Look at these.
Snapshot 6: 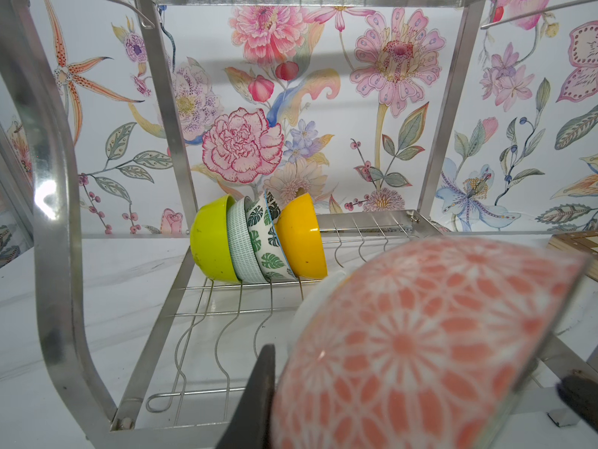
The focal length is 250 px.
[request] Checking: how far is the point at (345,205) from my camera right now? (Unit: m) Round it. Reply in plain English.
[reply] The z-distance from the camera to the point at (345,205) is 0.54 metres.
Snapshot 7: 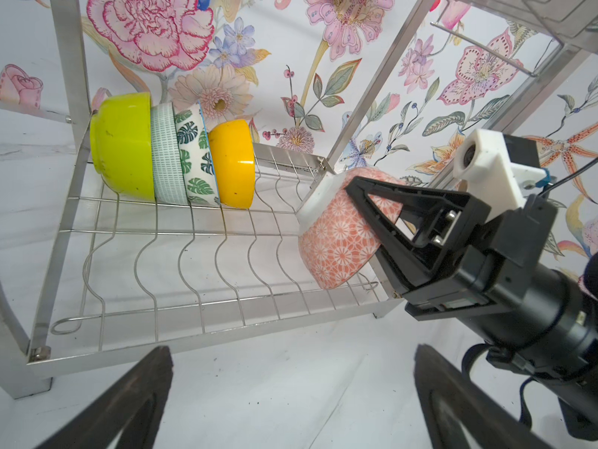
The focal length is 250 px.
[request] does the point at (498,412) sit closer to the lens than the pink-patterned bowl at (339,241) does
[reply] Yes
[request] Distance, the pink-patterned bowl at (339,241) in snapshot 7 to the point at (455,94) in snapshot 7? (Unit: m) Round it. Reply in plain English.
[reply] The estimated distance from the point at (455,94) in snapshot 7 to the pink-patterned bowl at (339,241) in snapshot 7 is 0.58 metres.
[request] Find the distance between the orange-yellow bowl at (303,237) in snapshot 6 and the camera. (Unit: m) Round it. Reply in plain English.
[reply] Seen from the camera, the orange-yellow bowl at (303,237) in snapshot 6 lies at a depth of 0.30 metres.
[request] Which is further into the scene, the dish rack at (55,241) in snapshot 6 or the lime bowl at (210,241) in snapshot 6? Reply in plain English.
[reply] Of the dish rack at (55,241) in snapshot 6 and the lime bowl at (210,241) in snapshot 6, the camera is farther from the lime bowl.
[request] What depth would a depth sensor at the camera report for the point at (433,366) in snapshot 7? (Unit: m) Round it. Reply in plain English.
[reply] Seen from the camera, the point at (433,366) in snapshot 7 lies at a depth of 0.09 metres.
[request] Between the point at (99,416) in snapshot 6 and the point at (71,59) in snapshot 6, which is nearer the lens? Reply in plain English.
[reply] Out of the point at (71,59) in snapshot 6 and the point at (99,416) in snapshot 6, closest to the camera is the point at (99,416) in snapshot 6.
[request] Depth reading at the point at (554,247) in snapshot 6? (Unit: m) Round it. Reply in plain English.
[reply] The point at (554,247) in snapshot 6 has a depth from the camera of 0.44 metres.
